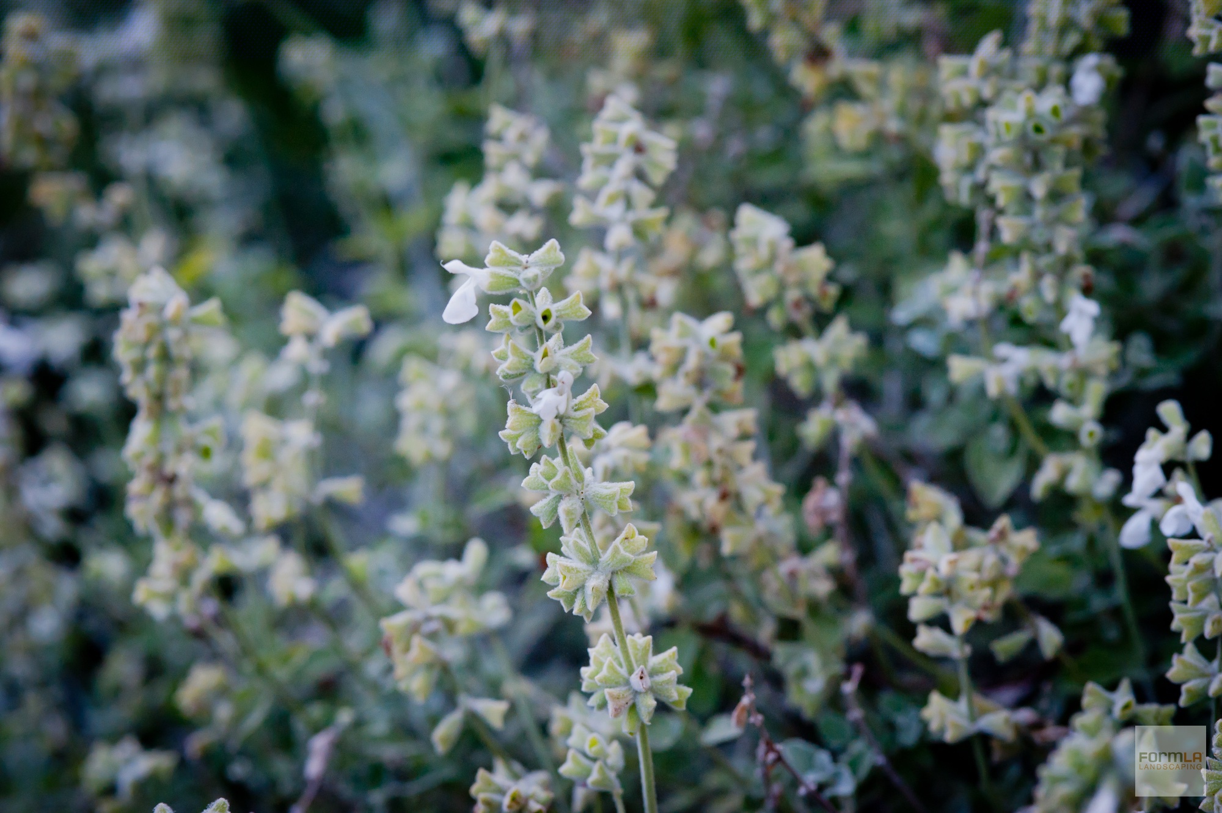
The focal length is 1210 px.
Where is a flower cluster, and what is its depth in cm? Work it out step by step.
Location: (1031, 227)
Edge pixels: (1031, 3), (1046, 495)
Apparent span = √((1046 - 1031)² + (495 - 3)²) = 492 px
Real span ≈ 13.8 cm
Depth = focal length · real span / apparent span = 1210 · 13.8 / 492 = 33.9 cm
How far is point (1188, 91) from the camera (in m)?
0.462
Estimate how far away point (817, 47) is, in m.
0.395
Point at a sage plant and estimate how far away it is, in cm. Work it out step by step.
Location: (570, 480)
Edge pixels: (502, 245), (654, 807)
Apparent span = √((654 - 502)² + (807 - 245)²) = 582 px
Real span ≈ 13.0 cm
Depth = focal length · real span / apparent span = 1210 · 13.0 / 582 = 27.0 cm
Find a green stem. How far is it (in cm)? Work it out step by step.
Location: (971, 719)
Edge pixels: (955, 636), (995, 807)
Apparent span = √((995 - 955)² + (807 - 636)²) = 176 px
Real span ≈ 4.6 cm
Depth = focal length · real span / apparent span = 1210 · 4.6 / 176 = 31.6 cm
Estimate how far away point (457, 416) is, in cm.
40.4
